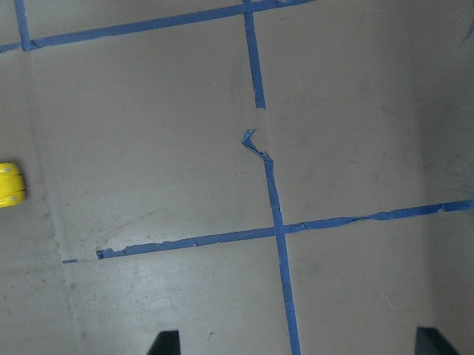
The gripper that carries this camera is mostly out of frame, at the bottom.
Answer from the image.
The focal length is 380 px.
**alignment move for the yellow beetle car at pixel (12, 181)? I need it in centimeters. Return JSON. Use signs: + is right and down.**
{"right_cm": -29.4, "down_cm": -5.3}

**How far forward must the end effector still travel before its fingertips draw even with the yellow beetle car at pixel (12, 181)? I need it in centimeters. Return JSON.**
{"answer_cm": 26.7}

